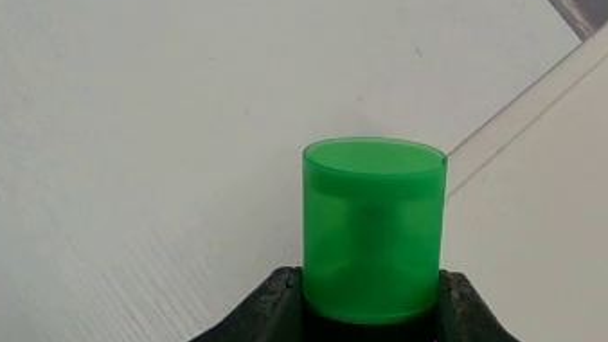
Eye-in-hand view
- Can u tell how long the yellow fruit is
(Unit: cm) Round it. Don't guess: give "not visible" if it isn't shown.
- not visible
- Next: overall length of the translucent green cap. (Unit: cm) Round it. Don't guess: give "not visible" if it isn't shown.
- About 4cm.
